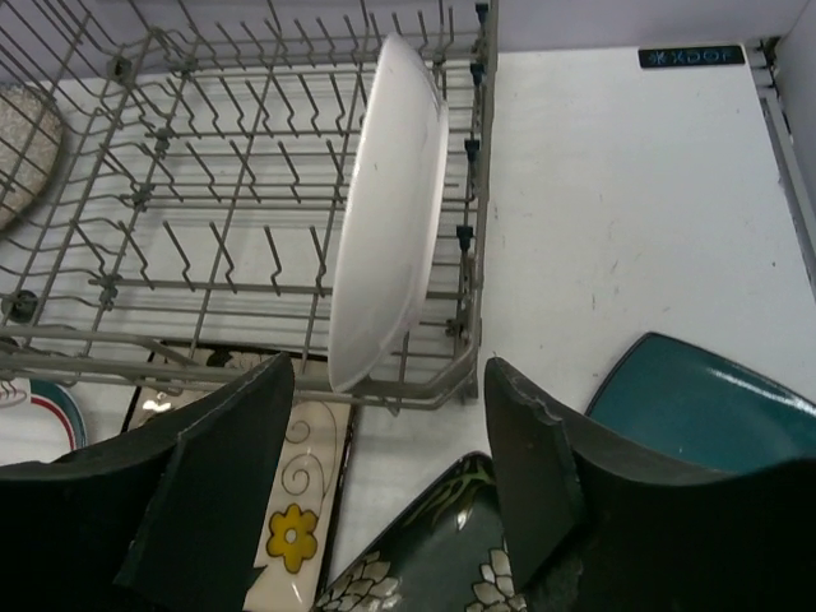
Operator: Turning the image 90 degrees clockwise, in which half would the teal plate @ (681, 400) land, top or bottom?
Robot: bottom
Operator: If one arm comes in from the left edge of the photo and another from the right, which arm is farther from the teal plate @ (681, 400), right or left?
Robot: left
